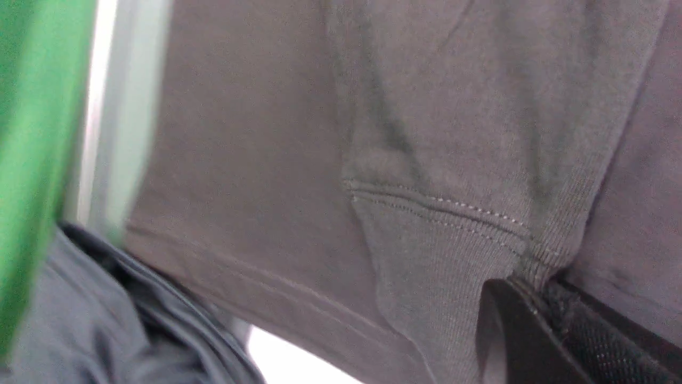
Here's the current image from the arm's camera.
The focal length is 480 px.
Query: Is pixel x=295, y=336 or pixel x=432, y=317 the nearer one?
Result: pixel x=432, y=317
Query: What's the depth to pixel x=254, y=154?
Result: approx. 0.201 meters
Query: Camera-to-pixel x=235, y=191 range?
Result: approx. 0.208 meters
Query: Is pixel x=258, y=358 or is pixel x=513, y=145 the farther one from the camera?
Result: pixel x=258, y=358
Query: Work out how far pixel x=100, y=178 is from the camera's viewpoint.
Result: approx. 0.239 meters
